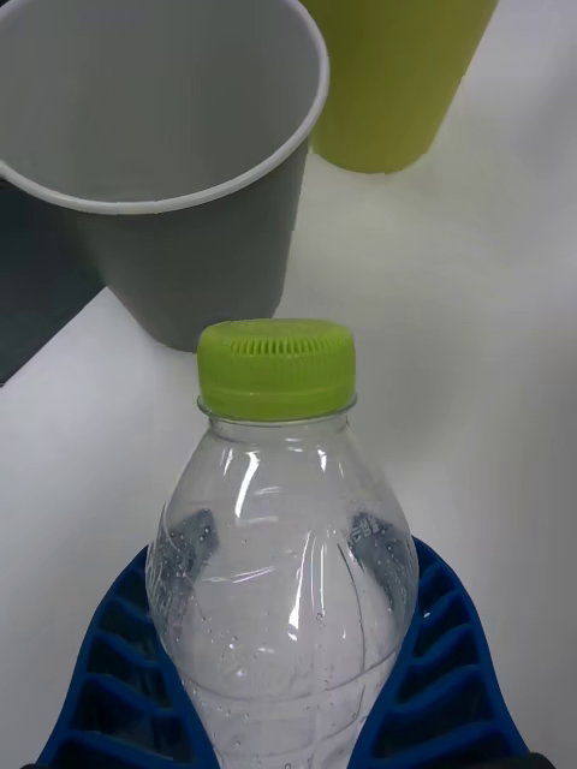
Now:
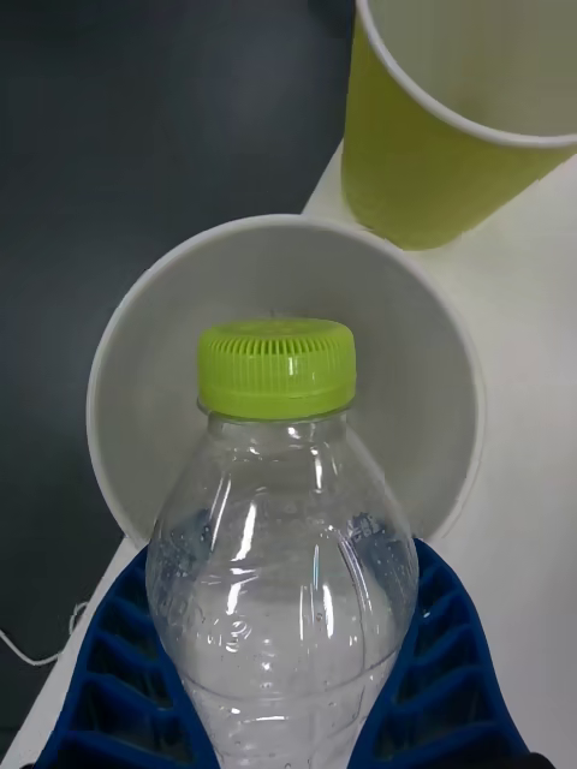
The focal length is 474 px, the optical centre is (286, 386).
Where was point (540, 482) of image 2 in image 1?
[464, 384]
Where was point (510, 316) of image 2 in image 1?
[445, 234]
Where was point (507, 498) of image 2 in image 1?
[427, 393]
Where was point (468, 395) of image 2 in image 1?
[316, 85]
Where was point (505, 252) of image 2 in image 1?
[445, 185]
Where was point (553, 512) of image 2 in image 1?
[476, 416]
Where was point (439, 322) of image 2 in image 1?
[304, 44]
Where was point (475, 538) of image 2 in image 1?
[386, 428]
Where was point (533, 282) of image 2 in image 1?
[470, 211]
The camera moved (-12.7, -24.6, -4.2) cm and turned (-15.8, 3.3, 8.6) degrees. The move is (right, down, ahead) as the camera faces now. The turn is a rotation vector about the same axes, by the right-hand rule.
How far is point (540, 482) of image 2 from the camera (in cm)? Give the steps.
Match in image 1: (464, 384)
Lens distortion: small
Corrected for the turn = (464, 384) rotated by (15.8, -3.3, -8.6) degrees = (429, 226)
Disparity in y = 226 - 482 = -256 px
Pixels from centre = 226 - 386 = -160 px
Depth = (focal length * move down - pixels from centre * move ahead) / disparity = (474 * (-24.6) - (-160) * (-4.2)) / (-256) = (-11660.4 - 672) / (-256) = -12332.4 / (-256) = 48.2 cm
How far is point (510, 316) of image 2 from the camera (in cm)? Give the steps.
Match in image 1: (445, 234)
Lens distortion: small
Corrected for the turn = (445, 234) rotated by (15.8, -3.3, -8.6) degrees = (398, 52)
Disparity in y = 52 - 316 = -264 px
Pixels from centre = 52 - 386 = -334 px
Depth = (focal length * move down - pixels from centre * move ahead) / disparity = (474 * (-24.6) - (-334) * (-4.2)) / (-264) = (-11660.4 - 1402.8) / (-264) = -13063.2 / (-264) = 49.5 cm
